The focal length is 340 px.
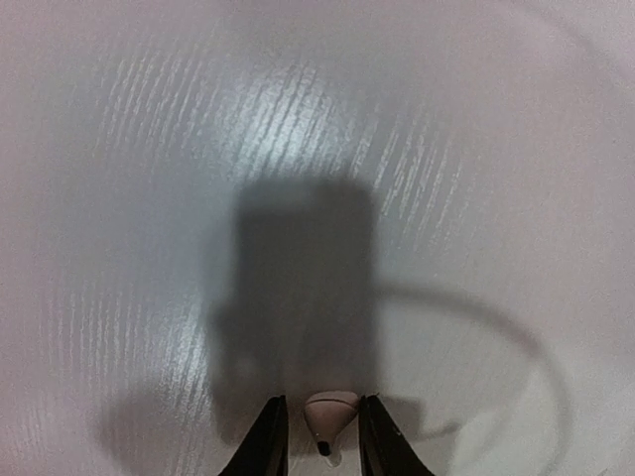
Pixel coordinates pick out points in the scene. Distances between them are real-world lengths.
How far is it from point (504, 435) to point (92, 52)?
0.653 feet

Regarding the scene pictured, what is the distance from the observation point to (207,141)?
83 millimetres

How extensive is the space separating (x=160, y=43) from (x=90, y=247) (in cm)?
6.2

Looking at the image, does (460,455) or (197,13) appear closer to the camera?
(197,13)

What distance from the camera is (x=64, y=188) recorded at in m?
0.080

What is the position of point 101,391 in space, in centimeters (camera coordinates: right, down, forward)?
(-7.4, 5.2, 9.0)

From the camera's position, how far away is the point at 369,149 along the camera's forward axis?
0.283 ft

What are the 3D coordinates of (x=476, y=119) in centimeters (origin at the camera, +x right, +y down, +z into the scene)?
(4.6, -3.4, 8.7)

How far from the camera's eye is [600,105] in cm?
9.0

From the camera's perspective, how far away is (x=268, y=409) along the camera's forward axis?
0.273ft

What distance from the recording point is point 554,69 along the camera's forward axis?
0.284 feet

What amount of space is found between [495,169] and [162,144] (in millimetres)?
95

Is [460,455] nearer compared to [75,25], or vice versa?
[75,25]

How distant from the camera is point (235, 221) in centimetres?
8.6

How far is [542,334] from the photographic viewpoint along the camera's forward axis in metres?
0.100

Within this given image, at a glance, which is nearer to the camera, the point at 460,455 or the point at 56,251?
the point at 56,251

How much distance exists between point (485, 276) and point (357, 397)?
0.054 m
